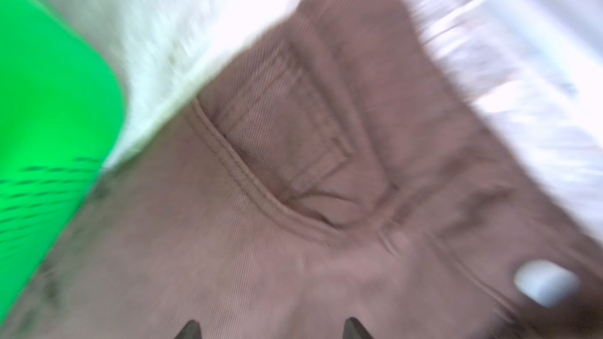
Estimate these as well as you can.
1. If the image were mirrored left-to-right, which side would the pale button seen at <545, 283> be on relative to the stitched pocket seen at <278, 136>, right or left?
Left.
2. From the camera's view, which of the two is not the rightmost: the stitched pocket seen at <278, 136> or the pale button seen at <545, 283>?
The stitched pocket.
